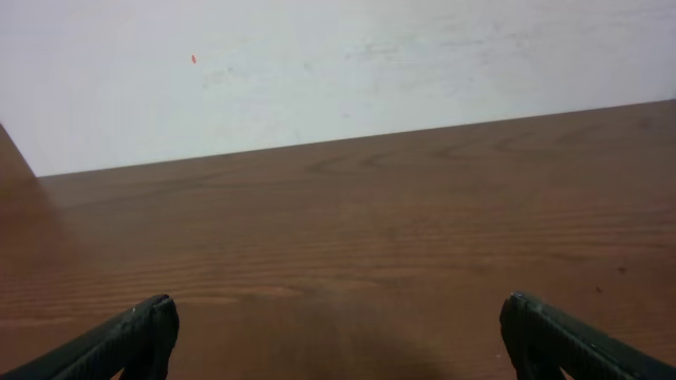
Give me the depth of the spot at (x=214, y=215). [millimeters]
Approx. 453 mm.
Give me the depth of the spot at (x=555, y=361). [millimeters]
Approx. 74 mm.
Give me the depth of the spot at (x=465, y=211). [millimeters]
Approx. 405 mm.
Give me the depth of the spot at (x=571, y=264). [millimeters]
Approx. 319 mm.
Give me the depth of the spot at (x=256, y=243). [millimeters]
Approx. 394 mm.
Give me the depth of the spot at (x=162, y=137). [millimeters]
Approx. 600 mm.
